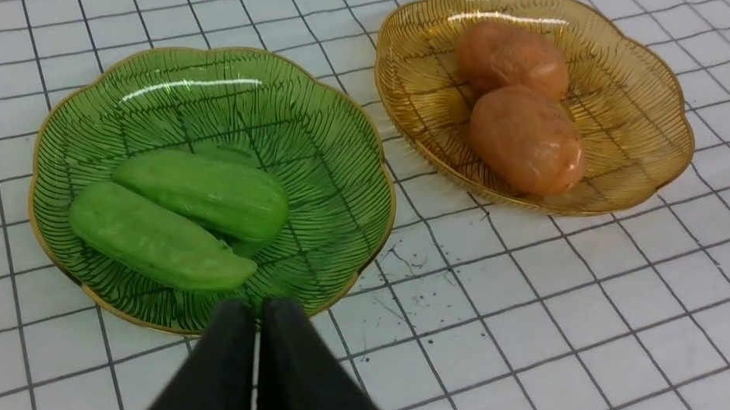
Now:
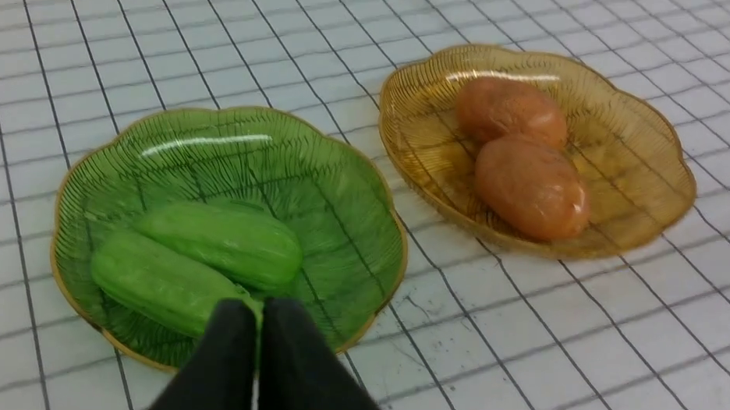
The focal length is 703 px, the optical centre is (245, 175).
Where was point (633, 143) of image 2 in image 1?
[635, 94]
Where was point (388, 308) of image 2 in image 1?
[373, 262]
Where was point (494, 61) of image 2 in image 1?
[499, 0]
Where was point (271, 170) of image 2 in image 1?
[260, 114]
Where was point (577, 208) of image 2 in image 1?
[572, 166]
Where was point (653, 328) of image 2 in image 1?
[635, 285]
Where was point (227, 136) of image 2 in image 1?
[216, 79]
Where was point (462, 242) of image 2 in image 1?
[451, 194]
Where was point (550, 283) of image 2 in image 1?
[537, 238]
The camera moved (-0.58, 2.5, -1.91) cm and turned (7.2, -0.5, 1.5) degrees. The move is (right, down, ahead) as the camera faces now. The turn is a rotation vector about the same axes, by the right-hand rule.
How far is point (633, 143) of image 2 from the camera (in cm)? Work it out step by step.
Match in image 1: (635, 94)
Lens distortion: small
Without the rotation = (635, 94) rotated by (-7.2, 0.5, -1.5) degrees = (639, 172)
Parallax in y = 172 - 143 = 29 px
Pixels from centre = 172 - 175 = -3 px
Depth = (focal length · move down - pixels from centre · move ahead) / parallax = (703 · 2.5 - (-3) · (-1.91)) / 29 = (1757.5 - 5.73) / 29 = 1751.77 / 29 = 60.4 cm
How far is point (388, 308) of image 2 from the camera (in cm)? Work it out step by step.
Match in image 1: (373, 262)
Lens distortion: small
Without the rotation = (373, 262) rotated by (-7.2, 0.5, -1.5) degrees = (386, 350)
Parallax in y = 350 - 308 = 42 px
Pixels from centre = 350 - 175 = 175 px
Depth = (focal length · move down - pixels from centre · move ahead) / parallax = (703 · 2.5 - 175 · (-1.91)) / 42 = (1757.5 - (-334.25)) / 42 = 2091.75 / 42 = 49.8 cm
